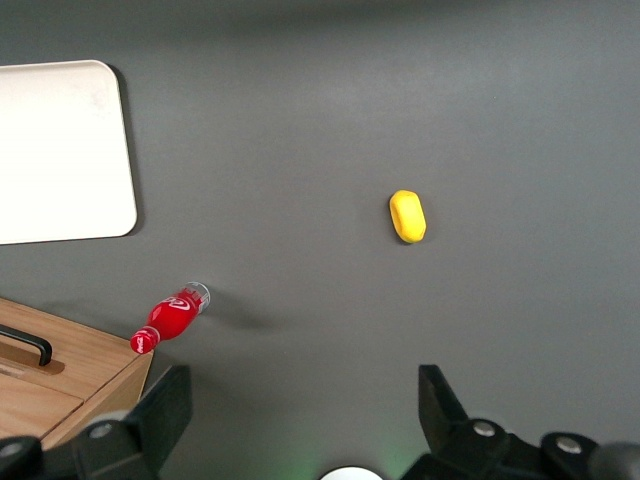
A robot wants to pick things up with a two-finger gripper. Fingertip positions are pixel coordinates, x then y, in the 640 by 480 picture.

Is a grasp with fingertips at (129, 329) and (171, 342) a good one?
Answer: Yes

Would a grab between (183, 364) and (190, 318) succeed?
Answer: No

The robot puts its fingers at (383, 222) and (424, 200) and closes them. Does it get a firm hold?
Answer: Yes

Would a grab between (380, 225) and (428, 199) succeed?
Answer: Yes

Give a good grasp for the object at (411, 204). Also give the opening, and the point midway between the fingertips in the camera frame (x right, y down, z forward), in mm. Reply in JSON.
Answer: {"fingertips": [[385, 222], [425, 209]], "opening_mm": 64, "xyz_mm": [126, -38, 600]}

